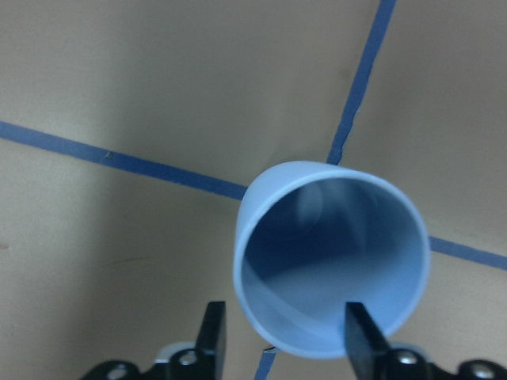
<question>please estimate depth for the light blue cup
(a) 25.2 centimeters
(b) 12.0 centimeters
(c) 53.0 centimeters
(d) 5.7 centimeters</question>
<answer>a</answer>
